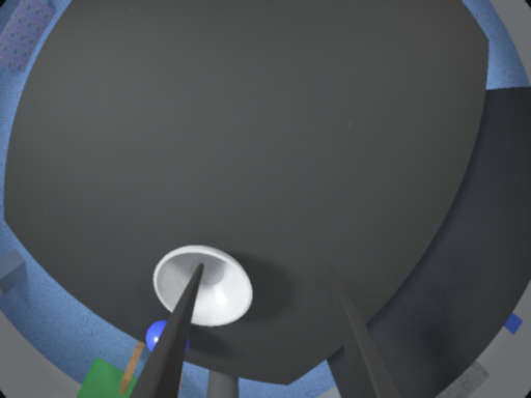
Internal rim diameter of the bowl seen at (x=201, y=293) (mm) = 105
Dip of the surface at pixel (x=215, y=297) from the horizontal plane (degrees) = 43
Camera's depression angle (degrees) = 75
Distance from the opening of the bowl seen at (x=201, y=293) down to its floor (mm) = 42
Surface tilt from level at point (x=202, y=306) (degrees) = 53
